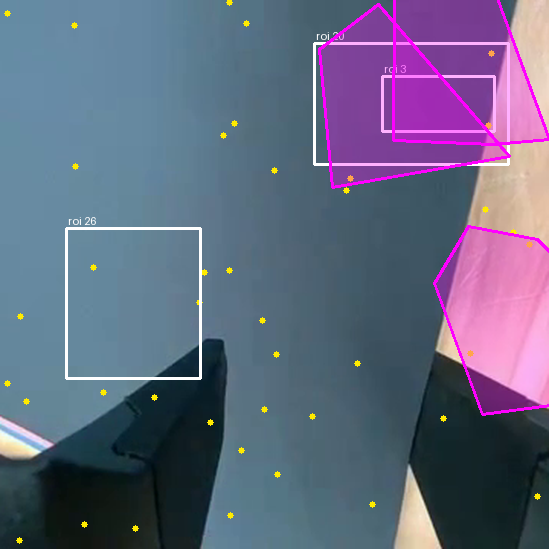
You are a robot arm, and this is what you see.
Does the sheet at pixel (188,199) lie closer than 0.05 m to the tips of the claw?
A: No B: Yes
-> A: No
